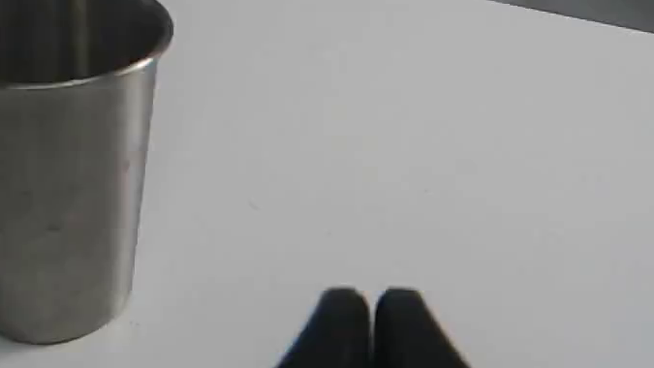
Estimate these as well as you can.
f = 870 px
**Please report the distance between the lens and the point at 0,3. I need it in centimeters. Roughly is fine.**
32 centimeters

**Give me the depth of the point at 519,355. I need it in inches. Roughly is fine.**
15 inches

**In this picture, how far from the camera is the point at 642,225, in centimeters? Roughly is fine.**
46 centimeters

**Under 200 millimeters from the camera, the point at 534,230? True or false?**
False

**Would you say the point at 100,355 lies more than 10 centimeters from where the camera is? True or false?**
True

